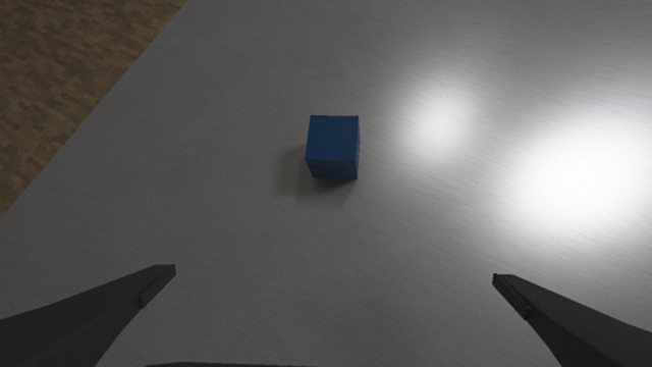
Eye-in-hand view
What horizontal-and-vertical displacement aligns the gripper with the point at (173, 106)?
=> Left 20.4 cm, then up 5.7 cm
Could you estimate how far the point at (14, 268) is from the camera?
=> ~35.0 cm
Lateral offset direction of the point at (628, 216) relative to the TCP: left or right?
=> Right
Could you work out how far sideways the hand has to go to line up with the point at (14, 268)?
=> Left 35.2 cm
